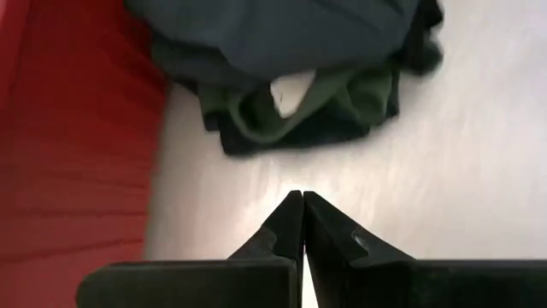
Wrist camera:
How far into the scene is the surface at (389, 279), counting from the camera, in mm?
40 mm
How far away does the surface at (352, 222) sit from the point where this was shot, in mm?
77 mm
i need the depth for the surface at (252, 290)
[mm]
36 mm
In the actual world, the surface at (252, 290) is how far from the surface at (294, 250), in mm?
28 mm
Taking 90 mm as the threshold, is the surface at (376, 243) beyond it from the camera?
No
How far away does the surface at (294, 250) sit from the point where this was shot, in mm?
63 mm
